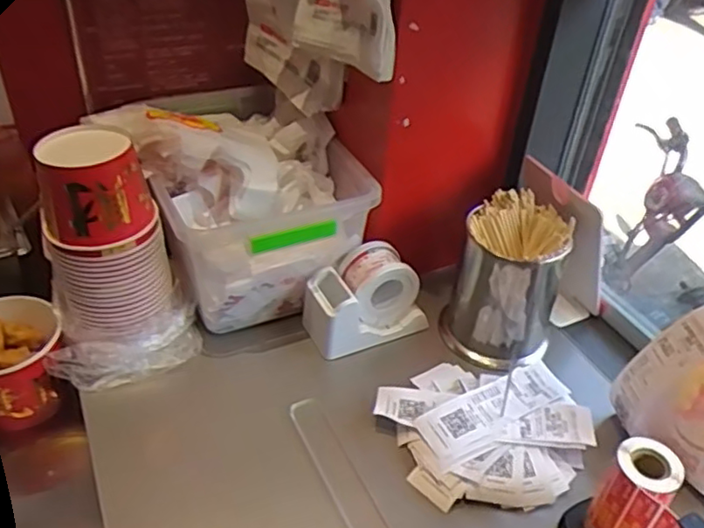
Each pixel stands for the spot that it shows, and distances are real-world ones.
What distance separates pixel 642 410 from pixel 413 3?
503mm

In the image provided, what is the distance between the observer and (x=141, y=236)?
0.715 m

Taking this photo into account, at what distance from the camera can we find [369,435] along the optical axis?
0.711 m

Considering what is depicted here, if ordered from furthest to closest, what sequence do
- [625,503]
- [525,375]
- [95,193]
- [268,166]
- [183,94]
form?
[183,94] → [268,166] → [525,375] → [95,193] → [625,503]

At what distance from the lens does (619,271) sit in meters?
1.875

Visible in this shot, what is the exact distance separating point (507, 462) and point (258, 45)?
0.695m

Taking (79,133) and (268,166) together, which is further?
(268,166)

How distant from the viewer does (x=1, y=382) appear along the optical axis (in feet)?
2.322

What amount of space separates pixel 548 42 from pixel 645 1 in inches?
6.80

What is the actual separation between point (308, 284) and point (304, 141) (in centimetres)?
22.3

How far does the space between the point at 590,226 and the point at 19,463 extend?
75.3 centimetres

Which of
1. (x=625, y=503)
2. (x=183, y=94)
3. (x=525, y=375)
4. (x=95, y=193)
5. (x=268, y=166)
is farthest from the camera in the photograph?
(x=183, y=94)

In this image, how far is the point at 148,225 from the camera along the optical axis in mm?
726

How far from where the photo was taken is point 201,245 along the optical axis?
753mm

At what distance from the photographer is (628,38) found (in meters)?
0.856

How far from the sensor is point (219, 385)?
2.529 feet

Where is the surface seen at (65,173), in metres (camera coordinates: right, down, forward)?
(-0.303, -0.095, 0.669)

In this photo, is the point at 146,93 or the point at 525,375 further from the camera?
the point at 146,93

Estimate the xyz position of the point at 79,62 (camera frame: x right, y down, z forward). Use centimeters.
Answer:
(-38.8, -28.6, 90.1)

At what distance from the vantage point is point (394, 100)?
0.764m

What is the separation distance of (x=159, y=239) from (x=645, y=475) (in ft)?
1.870

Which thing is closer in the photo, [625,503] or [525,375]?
[625,503]

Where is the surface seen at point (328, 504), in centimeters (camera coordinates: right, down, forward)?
(-2.4, 25.1, 66.0)
